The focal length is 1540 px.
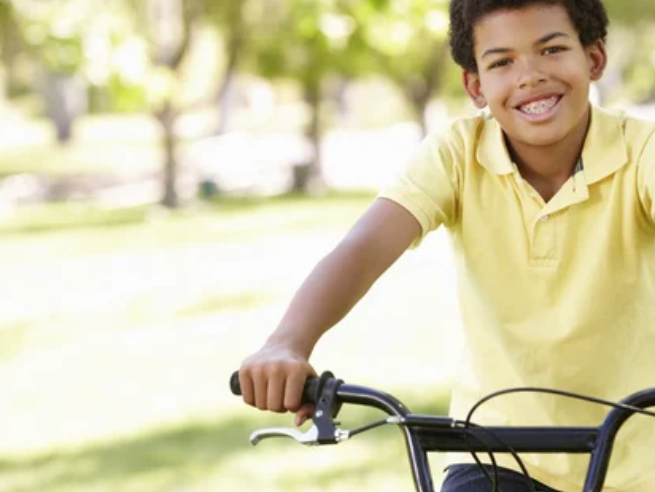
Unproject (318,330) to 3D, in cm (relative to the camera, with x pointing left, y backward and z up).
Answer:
(2, -300, -16)

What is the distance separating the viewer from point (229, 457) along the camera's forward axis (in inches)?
364

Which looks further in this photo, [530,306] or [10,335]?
[10,335]

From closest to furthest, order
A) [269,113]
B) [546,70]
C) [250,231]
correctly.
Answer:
[546,70]
[250,231]
[269,113]

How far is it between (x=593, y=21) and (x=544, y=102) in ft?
0.76

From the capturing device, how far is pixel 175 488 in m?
8.52

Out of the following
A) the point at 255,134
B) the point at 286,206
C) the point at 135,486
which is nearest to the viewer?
the point at 135,486

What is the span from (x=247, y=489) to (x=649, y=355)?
17.0ft

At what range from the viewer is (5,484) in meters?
9.08

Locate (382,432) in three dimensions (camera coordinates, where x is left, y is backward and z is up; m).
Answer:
(-0.34, -9.57, -1.16)

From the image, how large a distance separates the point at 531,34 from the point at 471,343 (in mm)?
709

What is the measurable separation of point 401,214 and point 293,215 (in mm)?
25652

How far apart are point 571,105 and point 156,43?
93.7 ft

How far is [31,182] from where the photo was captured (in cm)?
4104

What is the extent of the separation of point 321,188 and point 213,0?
4844mm

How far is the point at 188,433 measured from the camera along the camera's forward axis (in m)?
10.2

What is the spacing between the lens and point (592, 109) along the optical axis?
335 centimetres

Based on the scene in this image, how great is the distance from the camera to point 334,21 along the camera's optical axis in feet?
27.9

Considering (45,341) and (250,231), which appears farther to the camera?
(250,231)

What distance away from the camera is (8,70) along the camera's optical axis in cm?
5948

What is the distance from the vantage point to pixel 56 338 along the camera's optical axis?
1536cm

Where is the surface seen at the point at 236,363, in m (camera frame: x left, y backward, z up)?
(0.76, -12.85, -0.98)

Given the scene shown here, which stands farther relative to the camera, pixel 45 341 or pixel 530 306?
pixel 45 341
